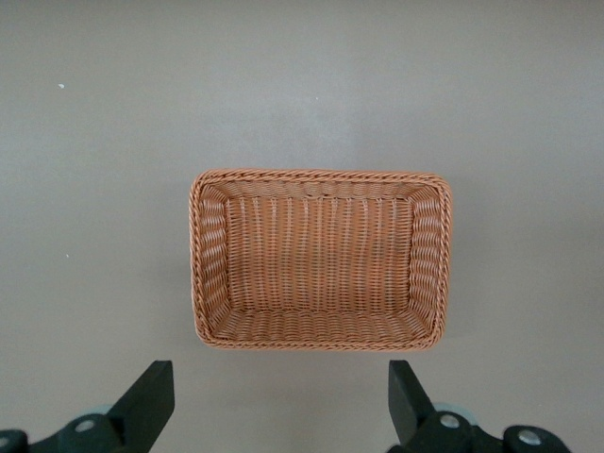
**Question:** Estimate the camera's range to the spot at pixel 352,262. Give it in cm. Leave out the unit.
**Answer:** 54.6

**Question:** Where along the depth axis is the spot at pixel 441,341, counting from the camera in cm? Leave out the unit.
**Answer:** 56.8

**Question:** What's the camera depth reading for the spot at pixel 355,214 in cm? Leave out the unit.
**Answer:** 53.5

